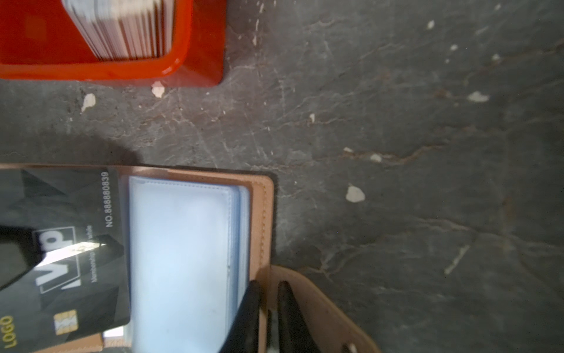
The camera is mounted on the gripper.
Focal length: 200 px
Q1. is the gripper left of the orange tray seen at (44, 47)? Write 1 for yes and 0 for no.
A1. 0

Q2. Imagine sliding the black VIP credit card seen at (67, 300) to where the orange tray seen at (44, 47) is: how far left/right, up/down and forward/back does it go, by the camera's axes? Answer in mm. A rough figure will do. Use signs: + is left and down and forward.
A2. [+5, -112, -6]

